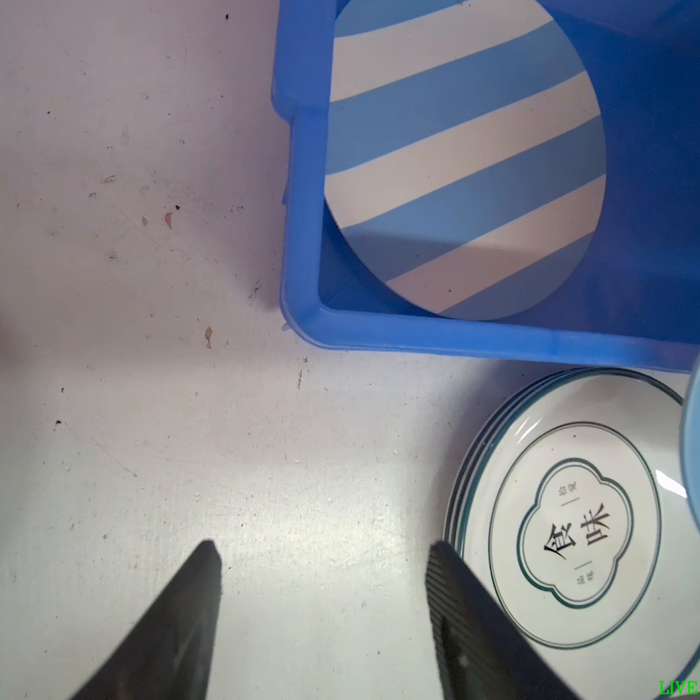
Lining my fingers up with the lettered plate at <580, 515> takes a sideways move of 16.9cm right.
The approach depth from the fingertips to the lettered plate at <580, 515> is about 11.7cm.
